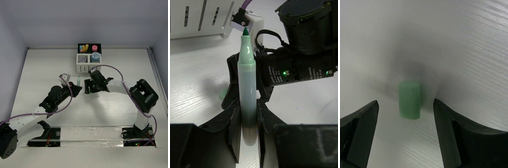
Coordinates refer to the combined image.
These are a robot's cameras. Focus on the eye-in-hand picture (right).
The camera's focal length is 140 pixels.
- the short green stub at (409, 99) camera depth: 0.14 m.
